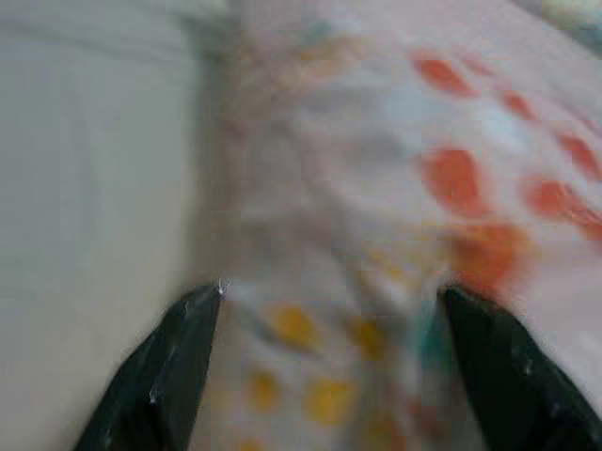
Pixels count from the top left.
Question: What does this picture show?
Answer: A blurry close view of a pale fabric with red, orange and yellow spots beside a plain whitish surface, with two black gripper fingers at the bottom.

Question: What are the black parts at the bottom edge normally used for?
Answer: Gripping and picking up objects.

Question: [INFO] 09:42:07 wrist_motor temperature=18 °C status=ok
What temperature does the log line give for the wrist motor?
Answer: 18 °C

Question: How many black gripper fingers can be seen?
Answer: There are two black gripper fingers.

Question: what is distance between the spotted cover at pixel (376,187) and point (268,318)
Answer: ~57 millimeters

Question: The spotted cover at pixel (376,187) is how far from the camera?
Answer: Close to 132 millimeters.

